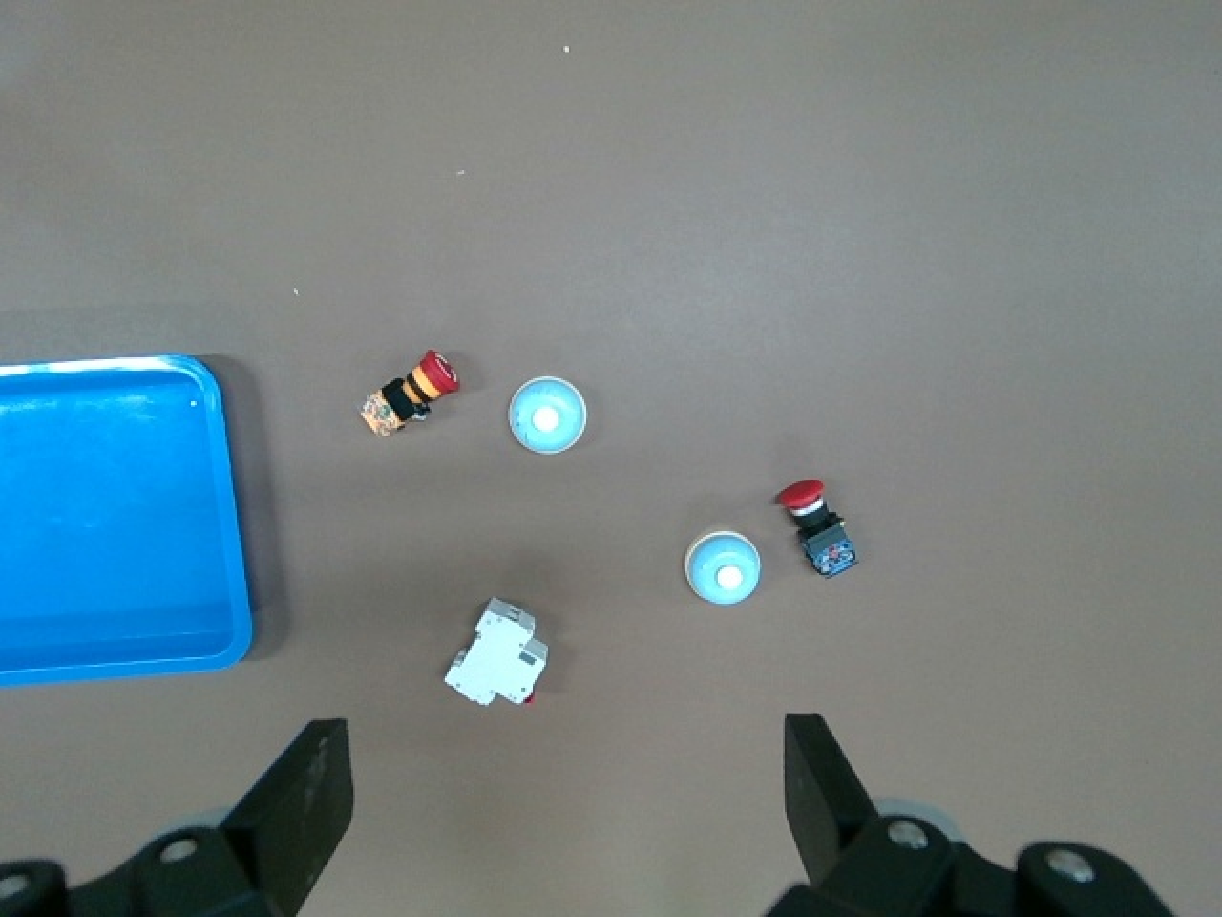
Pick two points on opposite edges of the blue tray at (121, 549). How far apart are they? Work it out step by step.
True size ≈ 26.2 cm
Edge pixels: (107, 359), (127, 675)
Size in the image = √((127 − 107)² + (675 − 359)²) = 317 px
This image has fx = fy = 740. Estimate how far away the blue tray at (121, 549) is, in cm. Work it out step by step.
Distance from the camera = focal length × true size / size in the image = 740 × 26.2 / 317 = 61.2 cm
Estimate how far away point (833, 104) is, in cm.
59.6
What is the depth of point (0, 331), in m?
0.605
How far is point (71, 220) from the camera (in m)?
0.596
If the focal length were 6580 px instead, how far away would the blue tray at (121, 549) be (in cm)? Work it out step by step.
Distance from the camera = focal length × true size / size in the image = 6580 × 26.2 / 317 = 543.8 cm
